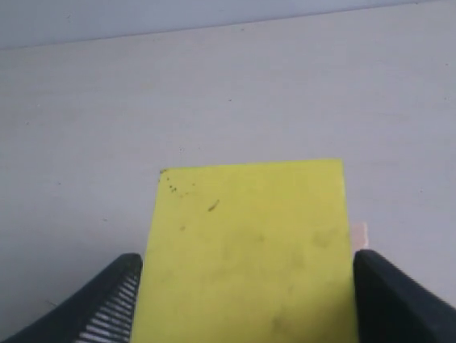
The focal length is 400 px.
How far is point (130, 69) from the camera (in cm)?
47.3
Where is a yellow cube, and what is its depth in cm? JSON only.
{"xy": [246, 287], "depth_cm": 10.7}
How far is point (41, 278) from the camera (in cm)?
32.4
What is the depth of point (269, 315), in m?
0.102
